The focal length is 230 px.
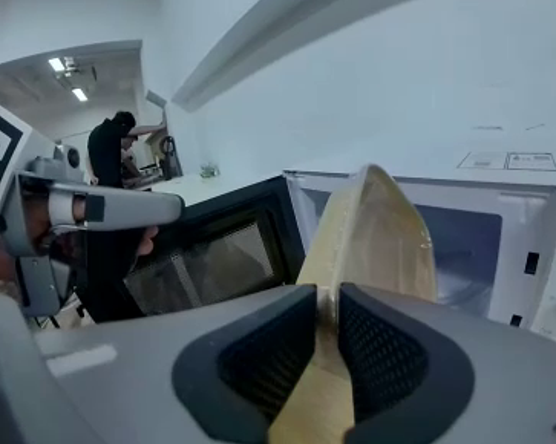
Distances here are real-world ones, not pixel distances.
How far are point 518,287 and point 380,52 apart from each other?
0.626 m

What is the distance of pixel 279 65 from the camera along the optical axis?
840mm

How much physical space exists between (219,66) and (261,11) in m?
0.730

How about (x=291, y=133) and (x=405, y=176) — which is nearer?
(x=405, y=176)

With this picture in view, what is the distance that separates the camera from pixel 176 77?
5.295 ft

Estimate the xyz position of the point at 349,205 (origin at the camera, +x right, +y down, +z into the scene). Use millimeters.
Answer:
(45, -9, 139)

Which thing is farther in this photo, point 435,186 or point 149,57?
point 149,57

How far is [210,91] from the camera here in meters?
1.558

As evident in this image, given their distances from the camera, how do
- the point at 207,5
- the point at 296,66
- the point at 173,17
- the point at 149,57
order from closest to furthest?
the point at 296,66
the point at 207,5
the point at 173,17
the point at 149,57

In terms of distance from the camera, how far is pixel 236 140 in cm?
144.0

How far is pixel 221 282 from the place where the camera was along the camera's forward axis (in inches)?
15.15

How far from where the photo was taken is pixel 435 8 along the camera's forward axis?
303 millimetres

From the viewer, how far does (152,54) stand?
1.875 metres

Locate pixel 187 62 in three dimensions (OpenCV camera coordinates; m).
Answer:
(-0.648, -1.011, 1.299)

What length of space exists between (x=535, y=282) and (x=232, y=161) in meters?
1.674

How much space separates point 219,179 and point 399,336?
1.775m

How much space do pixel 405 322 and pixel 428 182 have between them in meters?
0.160

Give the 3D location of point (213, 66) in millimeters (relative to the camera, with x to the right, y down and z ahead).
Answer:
(-440, -929, 1239)

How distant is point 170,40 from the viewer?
1.534 meters

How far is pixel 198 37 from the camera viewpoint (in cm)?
104.8

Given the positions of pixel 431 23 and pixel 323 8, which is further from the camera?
pixel 323 8

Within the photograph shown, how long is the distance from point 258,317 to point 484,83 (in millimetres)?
585

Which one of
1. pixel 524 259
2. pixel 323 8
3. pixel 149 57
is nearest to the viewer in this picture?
pixel 524 259
